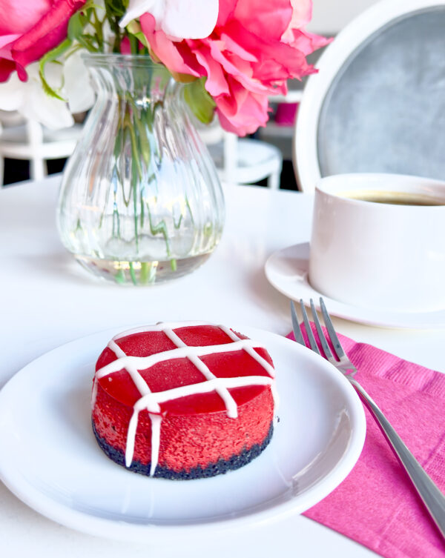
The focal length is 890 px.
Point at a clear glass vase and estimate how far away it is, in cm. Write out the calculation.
Pixel: (139, 178)
Edge pixels: (130, 56), (146, 283)
Span in pixels = √((146 - 130)² + (283 - 56)²) = 228 px
Real span ≈ 14.4 cm
Distance from the camera = focal length × real span / span in pixels = 890 × 14.4 / 228 = 56.2 cm
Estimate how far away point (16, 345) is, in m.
0.502
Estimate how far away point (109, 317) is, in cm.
53.9
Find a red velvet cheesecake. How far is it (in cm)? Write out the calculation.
Pixel: (182, 399)
Edge pixels: (92, 402), (273, 398)
Span in pixels = √((273 - 92)² + (402 - 398)²) = 181 px
Real span ≈ 8.0 cm
Distance from the camera = focal length × real span / span in pixels = 890 × 8.0 / 181 = 39.3 cm
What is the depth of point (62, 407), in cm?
42.9
